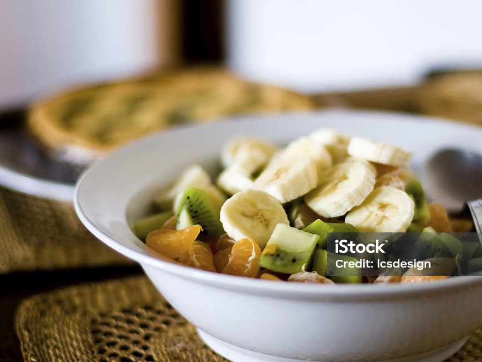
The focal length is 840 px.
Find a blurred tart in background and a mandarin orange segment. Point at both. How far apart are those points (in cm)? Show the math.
Blurred tart in background: pixel (146, 109), depth ≈ 73.1 cm
Mandarin orange segment: pixel (173, 240), depth ≈ 41.0 cm
Offset across the image ≈ 11.3 cm
Depth offset = 73.1 - 41.0 = 32.1 cm
Total distance = √(offset across the image² + depth offset²) = √(11.3² + 32.1²) = 34.0 cm
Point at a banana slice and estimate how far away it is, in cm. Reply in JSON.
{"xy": [252, 215], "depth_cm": 41.3}
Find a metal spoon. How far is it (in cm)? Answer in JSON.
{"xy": [461, 180], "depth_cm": 48.9}
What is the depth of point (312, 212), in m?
0.437
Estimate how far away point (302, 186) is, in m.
0.429
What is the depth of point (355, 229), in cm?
41.3
